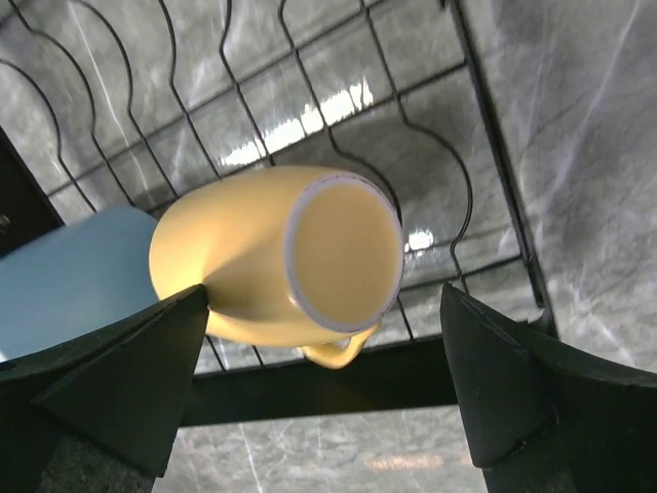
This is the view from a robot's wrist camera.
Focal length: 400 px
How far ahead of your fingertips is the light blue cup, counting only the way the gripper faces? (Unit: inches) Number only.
1.2
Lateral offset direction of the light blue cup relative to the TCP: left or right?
left
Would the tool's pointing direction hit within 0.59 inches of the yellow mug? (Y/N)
N
